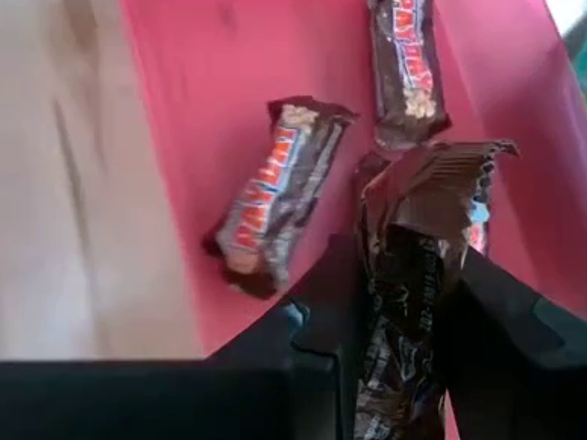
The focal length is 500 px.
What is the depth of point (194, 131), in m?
0.23
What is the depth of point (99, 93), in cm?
22.2
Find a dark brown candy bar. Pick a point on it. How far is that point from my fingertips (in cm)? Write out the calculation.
Where the fingertips would meet: at (405, 262), depth ≈ 10.9 cm
Dark brown candy bar: at (410, 103), depth ≈ 24.9 cm
Forward = object depth − fingertip depth = 24.9 − 10.9 = 14.0 cm
Right of the fingertips ≈ 1.6 cm
Down from the fingertips ≈ -5.6 cm
Distance = √(forward² + right² + down²) = √(14.0² + 1.6² + (-5.6)²) = 15.2 cm
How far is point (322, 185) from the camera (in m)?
0.22
